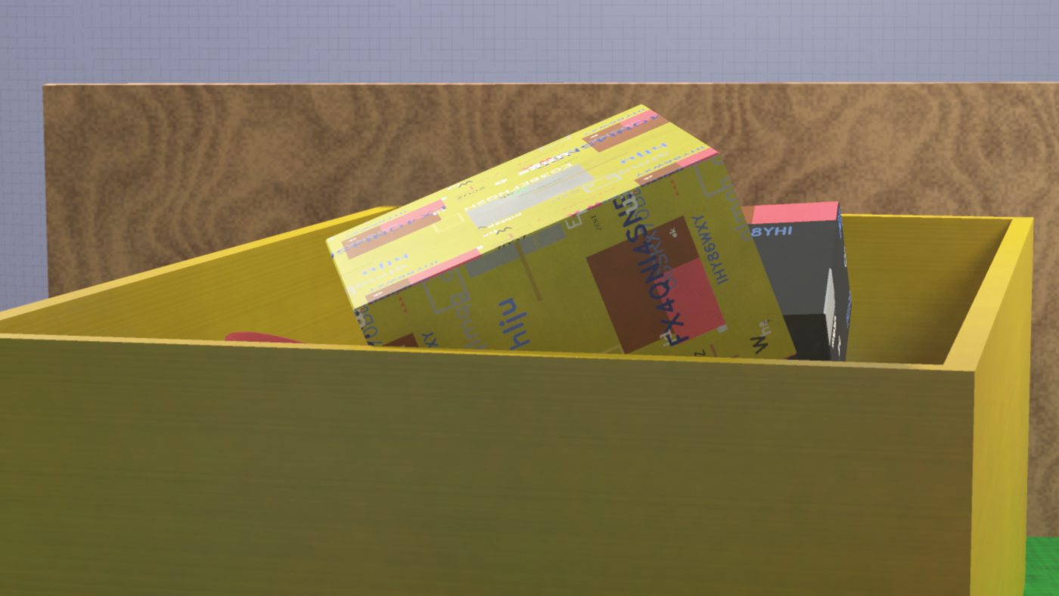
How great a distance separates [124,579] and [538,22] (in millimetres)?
3706

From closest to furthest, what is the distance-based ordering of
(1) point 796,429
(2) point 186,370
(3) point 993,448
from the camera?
(1) point 796,429
(2) point 186,370
(3) point 993,448

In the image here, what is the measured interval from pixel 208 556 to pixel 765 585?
0.691ft

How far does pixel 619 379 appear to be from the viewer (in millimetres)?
841

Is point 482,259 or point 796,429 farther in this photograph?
point 482,259

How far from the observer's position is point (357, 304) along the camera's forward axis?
2.916 ft

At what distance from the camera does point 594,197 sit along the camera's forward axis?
90.2cm

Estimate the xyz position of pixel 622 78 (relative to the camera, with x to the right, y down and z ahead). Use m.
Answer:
(0.179, -0.420, 4.509)

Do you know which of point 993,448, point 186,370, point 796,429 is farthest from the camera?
point 993,448

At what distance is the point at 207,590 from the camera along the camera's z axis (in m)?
0.889

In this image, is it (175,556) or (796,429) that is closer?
(796,429)

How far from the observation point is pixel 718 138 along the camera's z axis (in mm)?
1509

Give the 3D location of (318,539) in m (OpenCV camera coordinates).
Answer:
(-0.078, 0.090, 0.876)

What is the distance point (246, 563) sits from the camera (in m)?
0.884

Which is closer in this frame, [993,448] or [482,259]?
[482,259]

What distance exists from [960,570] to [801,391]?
83 mm

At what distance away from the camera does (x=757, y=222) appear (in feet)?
3.707

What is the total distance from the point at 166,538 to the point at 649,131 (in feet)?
0.851

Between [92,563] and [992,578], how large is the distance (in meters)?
0.373

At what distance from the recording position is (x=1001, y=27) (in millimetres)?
4294

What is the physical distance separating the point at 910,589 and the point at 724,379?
98 millimetres

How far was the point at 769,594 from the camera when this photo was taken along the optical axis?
83.7 cm

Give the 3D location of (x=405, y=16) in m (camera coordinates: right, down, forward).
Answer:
(-0.244, -0.552, 4.620)
